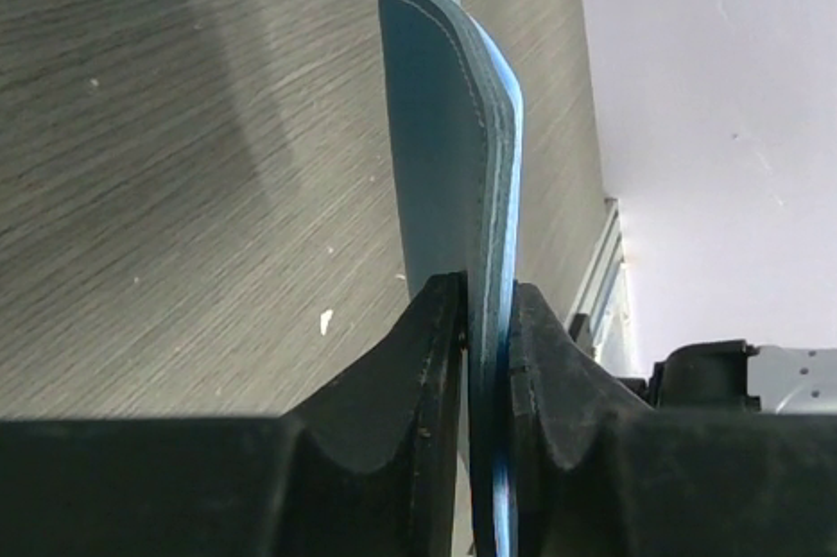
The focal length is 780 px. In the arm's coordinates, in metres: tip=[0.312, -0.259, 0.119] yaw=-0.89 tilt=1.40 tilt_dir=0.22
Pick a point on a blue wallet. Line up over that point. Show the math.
Blue wallet: pixel (457, 158)
Where the gripper would land: (65, 303)
Error right in the picture: about -0.017 m, ignoring height (the point only appears right of the landing spot because of the viewpoint)
Error up in the picture: about 0.022 m
Picture right, in the arm's axes = (cos(yaw), sin(yaw)) = (cos(-0.89), sin(-0.89)) = (0.629, -0.777)
Picture up, in the arm's axes = (-sin(yaw), cos(yaw)) = (0.777, 0.629)
Move = error right * picture right + error up * picture up = -0.017 * (0.629, -0.777) + 0.022 * (0.777, 0.629) = (0.006, 0.027) m
Target = tip + move = (0.312, -0.259) + (0.006, 0.027) = (0.318, -0.232) m
Length of the move = sqrt(0.006^2 + 0.027^2) = 0.028 m
Lined up to begin with (within 0.02 m)? 0.028 >= 0.02, so no
